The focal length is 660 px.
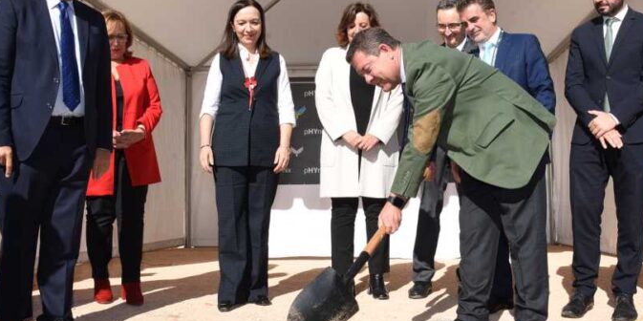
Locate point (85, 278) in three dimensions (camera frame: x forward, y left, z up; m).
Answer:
(4.89, 1.70, -0.86)

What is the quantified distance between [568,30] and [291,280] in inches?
125

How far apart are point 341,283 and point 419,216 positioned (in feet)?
4.95

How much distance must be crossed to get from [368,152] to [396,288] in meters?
1.06

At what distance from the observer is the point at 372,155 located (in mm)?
3606

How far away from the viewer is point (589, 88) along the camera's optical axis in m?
3.21

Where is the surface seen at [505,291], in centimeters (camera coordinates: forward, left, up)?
(333, -95, -68)

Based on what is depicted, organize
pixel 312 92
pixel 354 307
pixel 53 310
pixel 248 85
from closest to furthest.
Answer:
pixel 354 307 → pixel 53 310 → pixel 248 85 → pixel 312 92

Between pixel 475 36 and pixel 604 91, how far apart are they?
26.7 inches

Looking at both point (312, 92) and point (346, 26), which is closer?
point (346, 26)

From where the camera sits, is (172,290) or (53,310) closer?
(53,310)

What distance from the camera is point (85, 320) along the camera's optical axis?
331cm

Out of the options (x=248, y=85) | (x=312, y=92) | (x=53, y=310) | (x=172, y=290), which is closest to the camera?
(x=53, y=310)

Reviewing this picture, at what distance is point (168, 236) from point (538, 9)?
4257 millimetres

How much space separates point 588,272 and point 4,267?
259cm

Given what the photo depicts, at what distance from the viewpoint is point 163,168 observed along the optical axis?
6.67 m

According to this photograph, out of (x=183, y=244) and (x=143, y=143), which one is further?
(x=183, y=244)

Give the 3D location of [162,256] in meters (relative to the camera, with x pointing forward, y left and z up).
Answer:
(6.36, 1.50, -0.91)

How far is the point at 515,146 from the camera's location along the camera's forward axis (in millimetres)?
2416

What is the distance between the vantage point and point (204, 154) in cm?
351

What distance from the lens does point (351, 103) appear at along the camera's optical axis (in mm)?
3693

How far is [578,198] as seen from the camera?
10.3 ft

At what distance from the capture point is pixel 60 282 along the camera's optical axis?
281 centimetres
